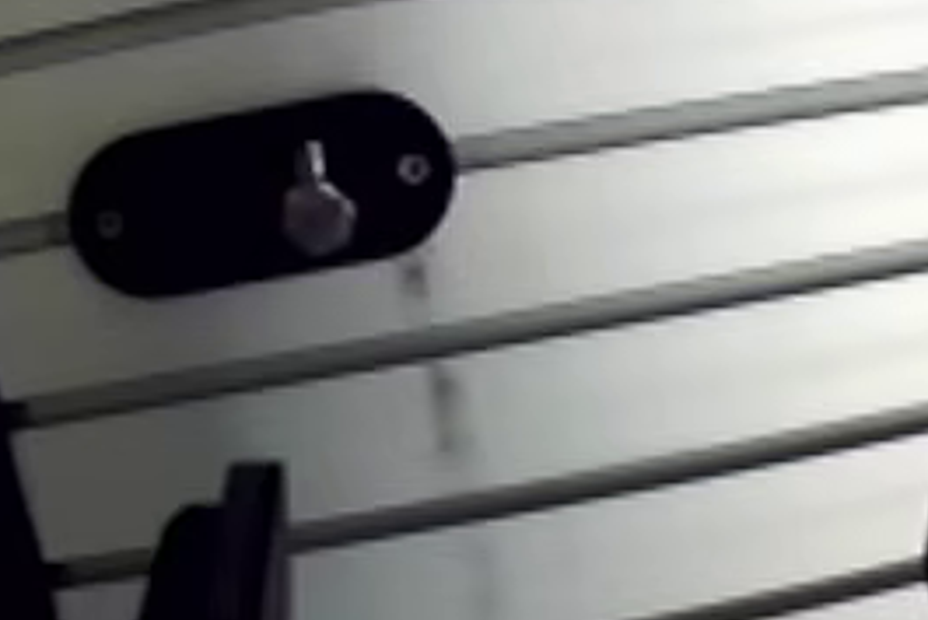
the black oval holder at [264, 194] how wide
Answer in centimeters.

about 4.6cm

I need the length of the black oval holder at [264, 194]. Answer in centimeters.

about 10.5cm

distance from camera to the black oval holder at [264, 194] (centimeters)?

about 35.0cm

